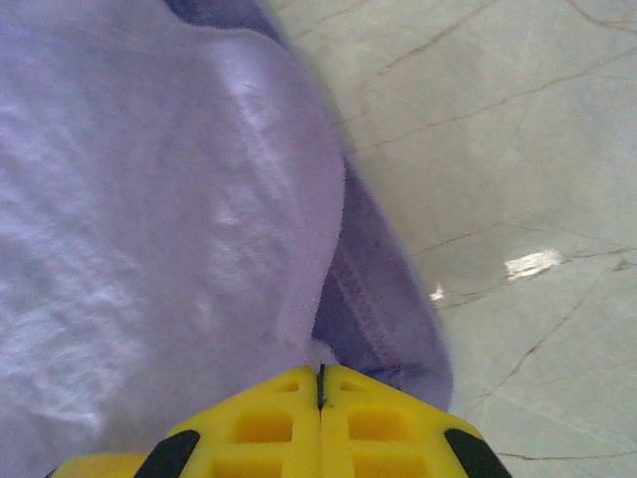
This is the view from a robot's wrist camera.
Prompt: Find the distance between the inside-out t-shirt @ (150, 199) and the camera. Give it in millimeters. No need to be exact.
Response: about 119 millimeters

Prompt: Find the real distance, not the image one, between the point at (52, 92) and the inside-out t-shirt @ (150, 199). Give it in millimeters. No need to be exact.
Response: about 41 millimeters

Prompt: please estimate depth for the point at (279, 86)
Give it in millimeters. No need to be exact.
Response: about 97 millimeters

Prompt: Which one is closer up, the point at (23, 334) or the point at (52, 92)?
Response: the point at (52, 92)

Prompt: Along the viewing direction, how far away is the point at (474, 397)? Give it in millimeters. No need to be exact.
Response: about 122 millimeters

Prompt: From where the camera sits, does the point at (605, 329) lie nearer than the point at (137, 387)?
Response: yep

Prompt: Checking: how far is the point at (325, 277) from my camera right now? Give it in millimeters. No need to be exact.
Response: about 114 millimeters

Prompt: Please compute the straight-line distance between the point at (137, 387) and the point at (325, 277). Give it in millimeters. No need to be exact.
Response: about 90 millimeters

